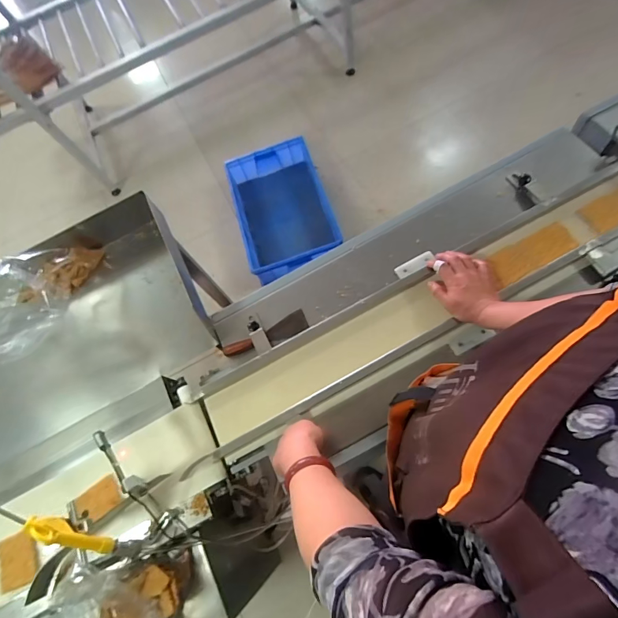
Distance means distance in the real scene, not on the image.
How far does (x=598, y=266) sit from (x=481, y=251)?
20.9cm

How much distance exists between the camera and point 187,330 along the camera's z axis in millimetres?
813

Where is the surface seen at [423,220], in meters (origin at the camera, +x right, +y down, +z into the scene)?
(0.250, -0.193, 0.812)

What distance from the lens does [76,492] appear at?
0.687 m

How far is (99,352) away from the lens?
836 mm

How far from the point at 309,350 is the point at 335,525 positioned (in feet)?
1.222

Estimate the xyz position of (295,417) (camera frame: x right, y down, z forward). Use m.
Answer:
(-0.025, 0.201, 0.690)

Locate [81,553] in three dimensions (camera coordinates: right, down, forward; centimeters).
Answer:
(-35.3, 37.9, 57.8)

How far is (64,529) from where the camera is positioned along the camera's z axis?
0.557m

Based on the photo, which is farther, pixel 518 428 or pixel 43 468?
pixel 43 468

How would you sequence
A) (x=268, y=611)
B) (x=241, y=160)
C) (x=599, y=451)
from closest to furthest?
(x=599, y=451) < (x=268, y=611) < (x=241, y=160)

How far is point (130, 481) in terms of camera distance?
0.593m

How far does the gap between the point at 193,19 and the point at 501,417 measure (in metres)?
1.868

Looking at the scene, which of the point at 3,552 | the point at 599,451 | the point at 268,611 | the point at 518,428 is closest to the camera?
the point at 599,451

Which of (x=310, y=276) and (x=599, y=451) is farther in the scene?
(x=310, y=276)

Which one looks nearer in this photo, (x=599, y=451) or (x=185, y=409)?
(x=599, y=451)

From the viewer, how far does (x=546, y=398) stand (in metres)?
0.242

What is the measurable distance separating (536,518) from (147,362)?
2.558 ft

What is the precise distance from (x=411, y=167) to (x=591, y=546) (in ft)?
6.611

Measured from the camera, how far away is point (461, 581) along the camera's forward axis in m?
0.235

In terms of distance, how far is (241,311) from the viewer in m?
0.797

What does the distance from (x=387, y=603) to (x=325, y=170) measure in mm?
1849

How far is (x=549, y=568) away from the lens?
16.3 centimetres
